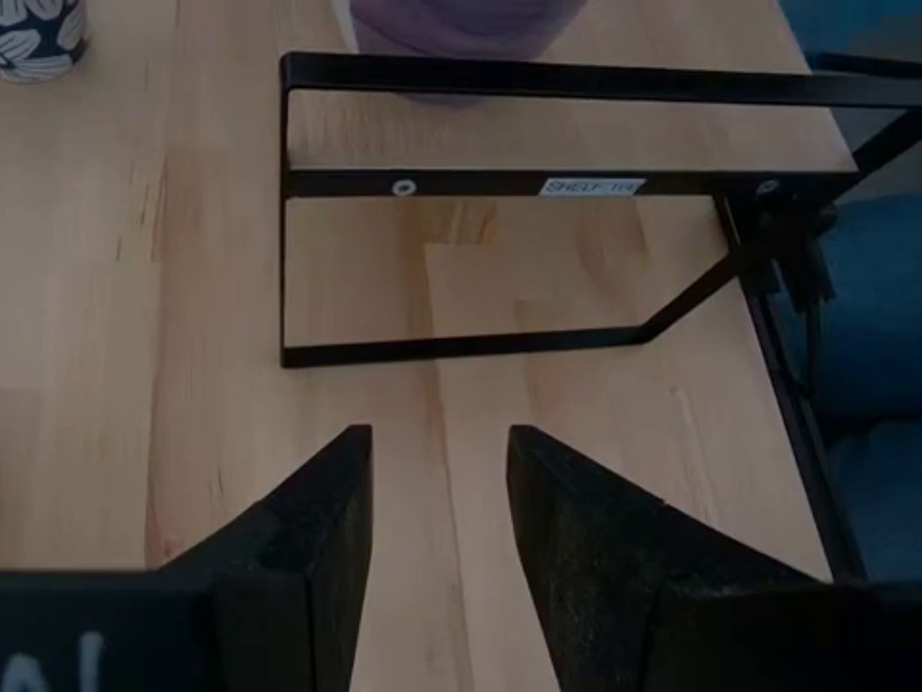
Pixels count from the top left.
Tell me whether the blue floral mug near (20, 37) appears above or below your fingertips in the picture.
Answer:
above
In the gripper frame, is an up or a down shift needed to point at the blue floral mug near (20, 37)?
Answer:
up
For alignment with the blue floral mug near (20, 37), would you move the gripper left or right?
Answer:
left
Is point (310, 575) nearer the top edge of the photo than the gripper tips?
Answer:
no
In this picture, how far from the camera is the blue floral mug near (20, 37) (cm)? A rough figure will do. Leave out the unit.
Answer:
31
